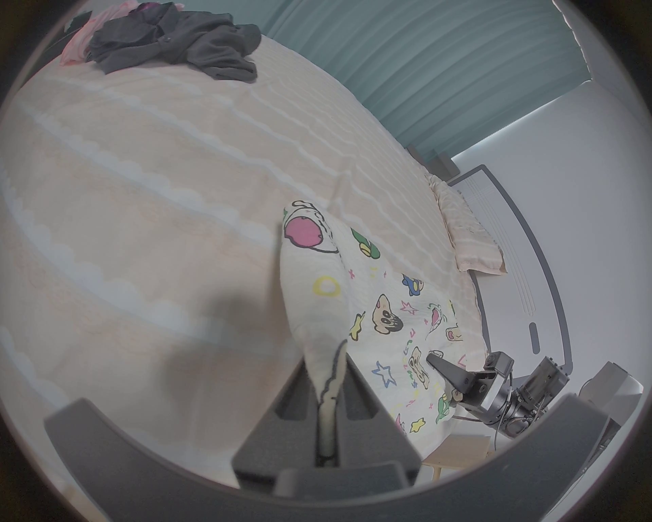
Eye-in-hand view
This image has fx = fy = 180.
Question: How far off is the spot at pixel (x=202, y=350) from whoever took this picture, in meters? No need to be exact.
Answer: Depth: 0.08 meters.

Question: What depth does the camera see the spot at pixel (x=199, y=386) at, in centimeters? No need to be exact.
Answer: The spot at pixel (x=199, y=386) sits about 7 centimeters away.

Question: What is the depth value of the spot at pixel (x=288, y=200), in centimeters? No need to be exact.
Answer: Approximately 16 centimeters.

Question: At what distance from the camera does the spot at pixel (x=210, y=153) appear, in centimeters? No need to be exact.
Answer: Around 12 centimeters.

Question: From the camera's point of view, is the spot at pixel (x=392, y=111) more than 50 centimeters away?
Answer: yes

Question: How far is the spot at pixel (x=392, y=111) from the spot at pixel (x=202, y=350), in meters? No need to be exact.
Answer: It comes to 1.65 meters.

